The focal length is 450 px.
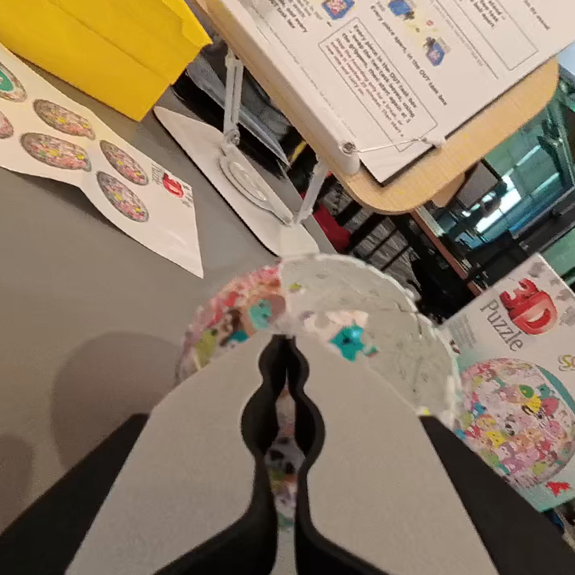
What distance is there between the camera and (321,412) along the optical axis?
0.303 feet

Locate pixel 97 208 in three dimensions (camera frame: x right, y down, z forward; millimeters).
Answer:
(-125, -48, 315)

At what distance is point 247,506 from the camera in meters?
0.068

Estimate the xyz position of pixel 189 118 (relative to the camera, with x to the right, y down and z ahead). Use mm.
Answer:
(-122, -202, 619)

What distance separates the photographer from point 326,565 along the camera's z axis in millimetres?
62

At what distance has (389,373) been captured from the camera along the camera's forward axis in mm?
169

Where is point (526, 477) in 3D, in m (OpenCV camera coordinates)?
(0.215, 0.170, 0.374)

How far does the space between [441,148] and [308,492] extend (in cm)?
44.2

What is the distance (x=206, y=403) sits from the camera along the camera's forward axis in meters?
0.094

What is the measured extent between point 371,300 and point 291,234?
15.95 inches

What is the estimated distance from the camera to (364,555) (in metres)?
0.060

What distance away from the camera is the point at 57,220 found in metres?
0.287

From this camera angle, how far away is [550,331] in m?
0.393

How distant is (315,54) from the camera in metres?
0.470
